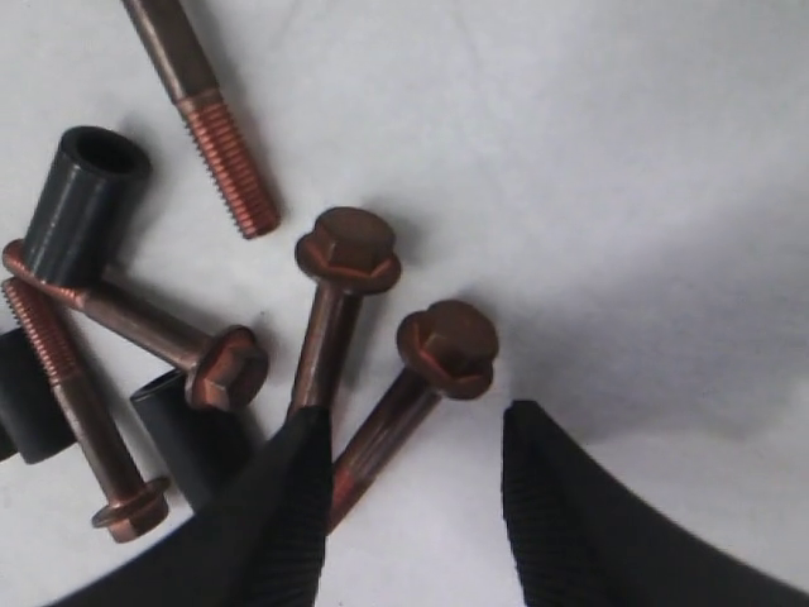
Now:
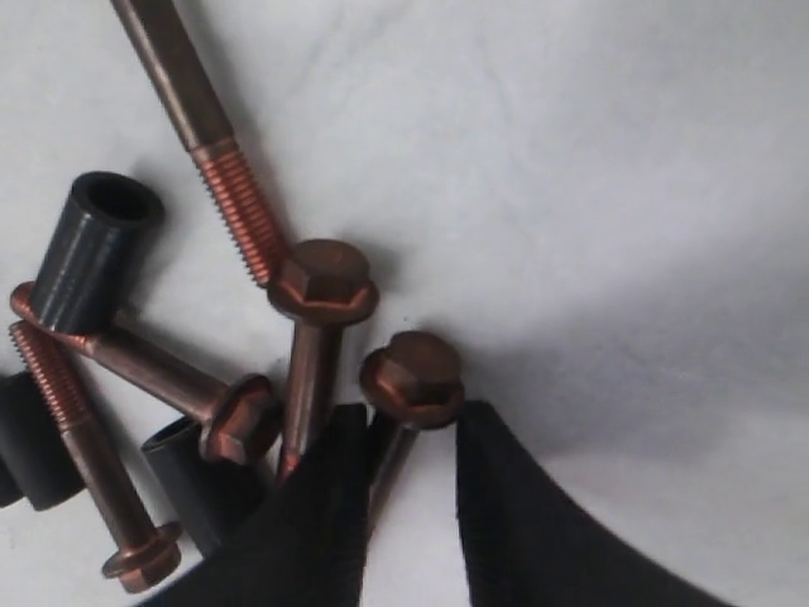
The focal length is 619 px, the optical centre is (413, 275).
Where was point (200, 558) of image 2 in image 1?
[188, 512]
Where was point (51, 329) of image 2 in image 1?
[42, 282]
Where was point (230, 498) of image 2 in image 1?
[216, 448]
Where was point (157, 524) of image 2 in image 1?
[146, 478]
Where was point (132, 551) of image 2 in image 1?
[120, 503]
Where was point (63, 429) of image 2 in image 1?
[54, 383]
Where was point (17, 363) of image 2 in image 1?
[9, 320]
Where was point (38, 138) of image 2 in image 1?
[28, 95]
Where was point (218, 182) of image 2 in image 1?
[203, 133]
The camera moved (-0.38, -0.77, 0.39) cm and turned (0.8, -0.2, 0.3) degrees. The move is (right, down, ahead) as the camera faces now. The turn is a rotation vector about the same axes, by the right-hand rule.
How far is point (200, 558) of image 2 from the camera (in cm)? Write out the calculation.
Match in image 1: (188, 512)
Lens distortion: small
Without the rotation = (188, 512) rotated by (-0.8, 0.2, -0.3) degrees = (190, 523)
Parallax in y = 523 - 558 = -35 px
Pixels from centre = 523 - 275 = 248 px
Depth = (focal length × move down - pixels from centre × move ahead) / parallax = (619 × (-0.77) - 248 × 0.39) / (-35) = (-476.63 - 96.72) / (-35) = -573.35 / (-35) = 16.4 cm
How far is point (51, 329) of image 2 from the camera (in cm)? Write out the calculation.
Match in image 1: (42, 282)
Lens distortion: small
Without the rotation = (42, 282) rotated by (-0.8, 0.2, -0.3) degrees = (45, 293)
Parallax in y = 293 - 329 = -36 px
Pixels from centre = 293 - 275 = 18 px
Depth = (focal length × move down - pixels from centre × move ahead) / parallax = (619 × (-0.77) - 18 × 0.39) / (-36) = (-476.63 - 7.02) / (-36) = -483.65 / (-36) = 13.4 cm
